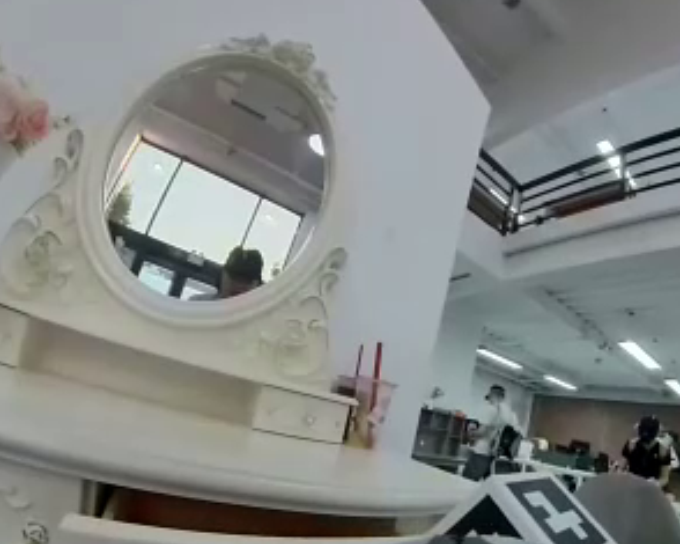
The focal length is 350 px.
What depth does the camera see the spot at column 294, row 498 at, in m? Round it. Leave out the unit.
0.29
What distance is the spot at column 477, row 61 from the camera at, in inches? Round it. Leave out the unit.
176
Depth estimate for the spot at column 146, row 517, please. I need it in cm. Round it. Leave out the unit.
26
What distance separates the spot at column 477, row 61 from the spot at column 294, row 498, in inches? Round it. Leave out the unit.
217
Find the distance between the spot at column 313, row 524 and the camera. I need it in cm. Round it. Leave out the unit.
30
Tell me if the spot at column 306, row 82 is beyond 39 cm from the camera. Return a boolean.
true
